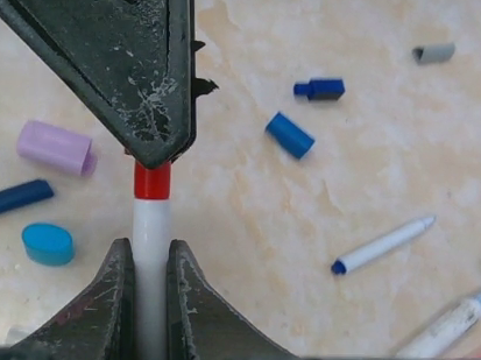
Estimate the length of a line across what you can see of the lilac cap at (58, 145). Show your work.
True span ≈ 2.2 cm
Endpoints: (52, 166), (64, 129)
Span in the image = √((64 − 52)² + (166 − 129)²) = 39 px
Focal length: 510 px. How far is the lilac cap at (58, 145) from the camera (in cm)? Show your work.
Depth = focal length × true span ÷ span in the image = 510 × 2.2 ÷ 39 = 28.8 cm
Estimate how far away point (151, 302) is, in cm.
11.5
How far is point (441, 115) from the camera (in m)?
0.367
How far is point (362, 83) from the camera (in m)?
0.364
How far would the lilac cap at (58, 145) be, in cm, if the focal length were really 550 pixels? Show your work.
Depth = focal length × true span ÷ span in the image = 550 × 2.2 ÷ 39 = 31.0 cm
